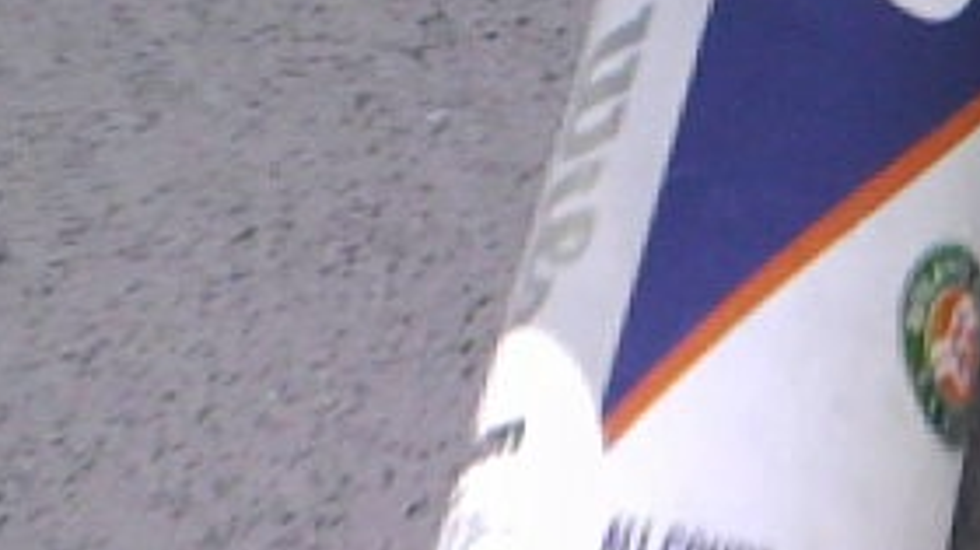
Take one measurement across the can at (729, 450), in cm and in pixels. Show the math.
True size ≈ 6.8 cm
Endpoints: (483, 401), (953, 495)
Apparent size = √((953 - 483)² + (495 - 401)²) = 479 px
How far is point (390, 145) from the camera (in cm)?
34.4
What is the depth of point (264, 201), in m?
0.343
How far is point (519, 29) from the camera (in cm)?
35.0
